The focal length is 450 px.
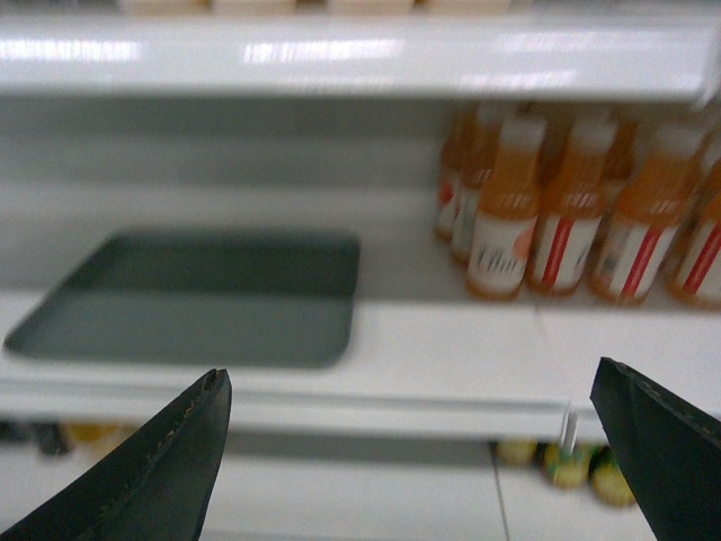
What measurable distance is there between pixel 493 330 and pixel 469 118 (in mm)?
241

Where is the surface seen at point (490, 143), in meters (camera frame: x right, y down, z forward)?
(0.128, -0.142, 0.477)

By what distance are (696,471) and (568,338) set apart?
0.423 meters

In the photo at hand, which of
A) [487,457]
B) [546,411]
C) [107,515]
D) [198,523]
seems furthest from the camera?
[487,457]

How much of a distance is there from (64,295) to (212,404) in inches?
20.93

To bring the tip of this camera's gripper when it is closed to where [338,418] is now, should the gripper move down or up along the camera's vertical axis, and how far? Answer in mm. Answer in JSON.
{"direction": "down", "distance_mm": 101}

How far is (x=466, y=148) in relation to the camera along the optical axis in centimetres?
52.1

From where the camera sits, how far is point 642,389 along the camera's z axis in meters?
0.087

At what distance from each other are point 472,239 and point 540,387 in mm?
184

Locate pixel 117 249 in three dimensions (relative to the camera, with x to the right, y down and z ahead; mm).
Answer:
(-335, -38, 600)

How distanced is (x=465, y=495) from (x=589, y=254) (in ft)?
1.178

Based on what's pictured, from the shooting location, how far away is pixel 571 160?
447 mm

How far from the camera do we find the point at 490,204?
1.488 feet

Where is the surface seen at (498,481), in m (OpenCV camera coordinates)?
(0.180, 0.284, 0.627)

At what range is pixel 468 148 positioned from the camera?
1.701 feet

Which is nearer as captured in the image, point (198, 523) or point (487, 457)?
point (198, 523)

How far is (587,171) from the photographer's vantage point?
0.443m

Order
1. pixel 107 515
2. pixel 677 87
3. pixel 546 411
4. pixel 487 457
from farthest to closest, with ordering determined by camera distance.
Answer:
pixel 487 457
pixel 546 411
pixel 677 87
pixel 107 515

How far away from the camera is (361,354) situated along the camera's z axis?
1.445ft

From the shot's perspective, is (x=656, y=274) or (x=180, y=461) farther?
(x=656, y=274)

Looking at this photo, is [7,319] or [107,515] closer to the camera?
[107,515]

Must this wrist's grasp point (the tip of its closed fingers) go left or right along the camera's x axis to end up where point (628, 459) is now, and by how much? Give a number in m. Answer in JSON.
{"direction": "right", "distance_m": 0.042}

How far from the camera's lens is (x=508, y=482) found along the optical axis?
62.5 cm

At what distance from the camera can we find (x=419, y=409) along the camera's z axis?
396 mm

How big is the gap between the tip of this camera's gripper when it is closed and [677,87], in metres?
0.237

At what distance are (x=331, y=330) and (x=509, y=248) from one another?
0.201 metres

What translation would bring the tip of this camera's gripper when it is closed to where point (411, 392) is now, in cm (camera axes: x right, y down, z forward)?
(2.9, 7.9, 30.2)
